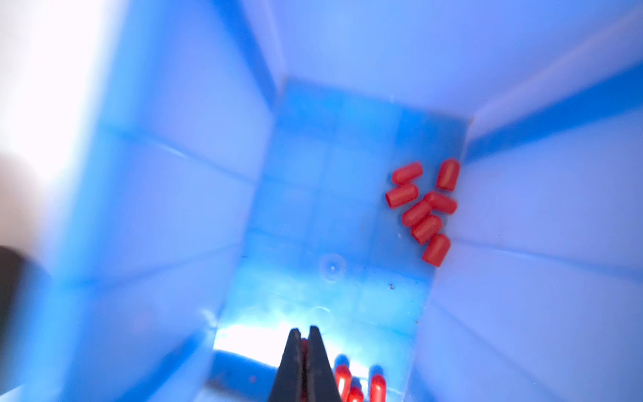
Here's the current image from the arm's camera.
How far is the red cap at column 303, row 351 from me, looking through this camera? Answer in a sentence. From where the picture was taken, the red cap at column 303, row 351 is about 80 mm away.
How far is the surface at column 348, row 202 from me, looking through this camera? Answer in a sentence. From where the picture was taken, the surface at column 348, row 202 is about 167 mm away.
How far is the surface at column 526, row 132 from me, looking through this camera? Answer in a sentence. From where the picture was taken, the surface at column 526, row 132 is about 117 mm away.
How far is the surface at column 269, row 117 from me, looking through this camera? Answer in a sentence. From where the picture was taken, the surface at column 269, row 117 is about 159 mm away.
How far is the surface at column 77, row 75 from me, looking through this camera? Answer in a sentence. From where the picture was taken, the surface at column 77, row 75 is about 176 mm away.
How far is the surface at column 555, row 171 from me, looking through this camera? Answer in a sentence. From where the picture was taken, the surface at column 555, row 171 is about 99 mm away.
